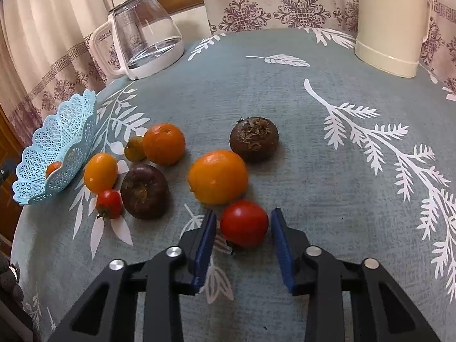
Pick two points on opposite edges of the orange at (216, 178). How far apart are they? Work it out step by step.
Actual span ≈ 4.0 cm
Edge pixels: (190, 188), (245, 167)
Apparent span = √((245 − 190)² + (188 − 167)²) = 59 px
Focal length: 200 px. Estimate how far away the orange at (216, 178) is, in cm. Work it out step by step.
Distance = focal length × actual span / apparent span = 200 × 4.0 / 59 = 13.6 cm
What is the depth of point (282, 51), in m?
0.287
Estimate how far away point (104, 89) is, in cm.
37.7
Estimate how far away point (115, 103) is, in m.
0.300
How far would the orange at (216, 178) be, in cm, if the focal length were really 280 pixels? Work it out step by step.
Distance = focal length × actual span / apparent span = 280 × 4.0 / 59 = 19.0 cm
